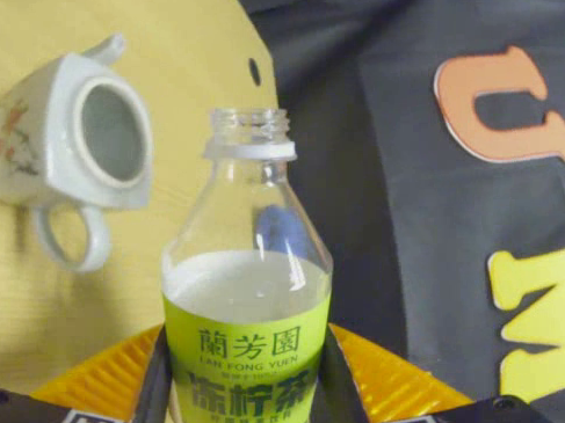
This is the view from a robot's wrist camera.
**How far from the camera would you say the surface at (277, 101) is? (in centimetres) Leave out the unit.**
81.8

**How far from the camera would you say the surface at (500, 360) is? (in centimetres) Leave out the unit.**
51.5

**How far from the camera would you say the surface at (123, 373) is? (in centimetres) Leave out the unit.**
9.8

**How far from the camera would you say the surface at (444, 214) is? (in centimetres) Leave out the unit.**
63.4

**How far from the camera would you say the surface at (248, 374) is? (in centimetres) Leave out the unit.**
10.8

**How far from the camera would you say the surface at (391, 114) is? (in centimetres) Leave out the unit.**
72.6

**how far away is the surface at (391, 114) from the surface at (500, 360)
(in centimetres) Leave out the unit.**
58.9

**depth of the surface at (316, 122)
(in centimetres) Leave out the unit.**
76.8

